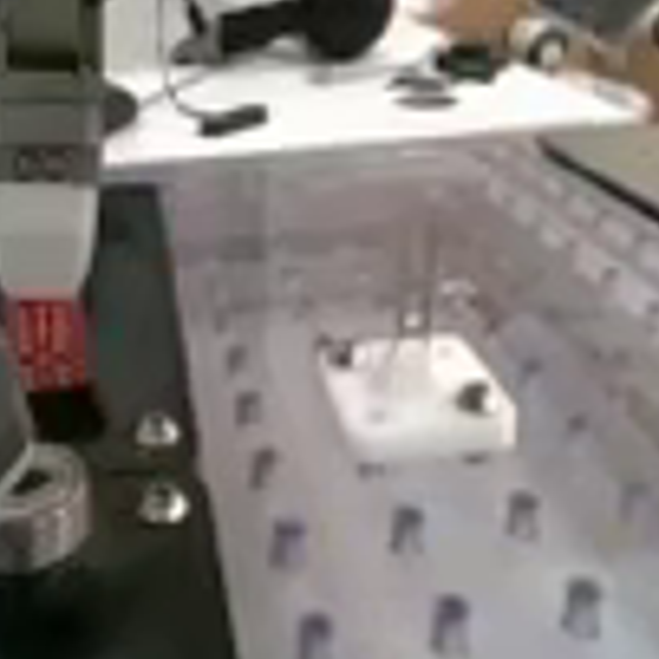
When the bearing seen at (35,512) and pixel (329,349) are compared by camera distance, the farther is pixel (329,349).
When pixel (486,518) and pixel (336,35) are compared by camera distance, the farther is pixel (336,35).
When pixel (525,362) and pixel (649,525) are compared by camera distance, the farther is pixel (525,362).
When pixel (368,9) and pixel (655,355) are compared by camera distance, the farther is pixel (368,9).
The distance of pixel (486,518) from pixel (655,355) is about 8.5 centimetres.
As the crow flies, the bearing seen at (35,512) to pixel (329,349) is 10.5 centimetres.
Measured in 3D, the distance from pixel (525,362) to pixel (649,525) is 6.4 centimetres.
